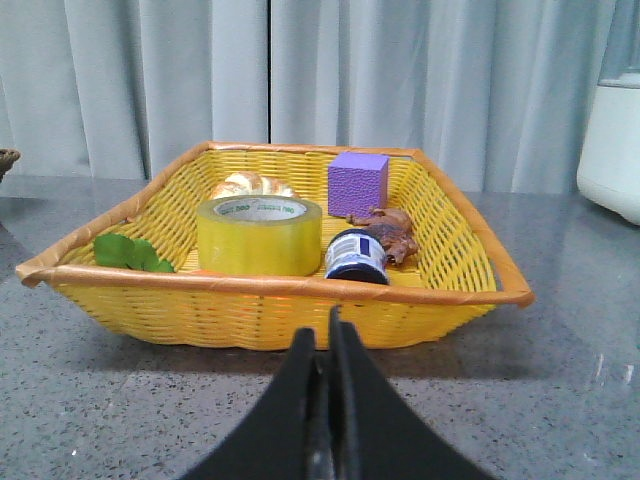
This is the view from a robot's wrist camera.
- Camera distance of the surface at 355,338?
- 10.3 centimeters
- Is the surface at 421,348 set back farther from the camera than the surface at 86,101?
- No
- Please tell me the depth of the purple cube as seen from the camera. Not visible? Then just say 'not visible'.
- 53.8 centimeters
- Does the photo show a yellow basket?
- Yes
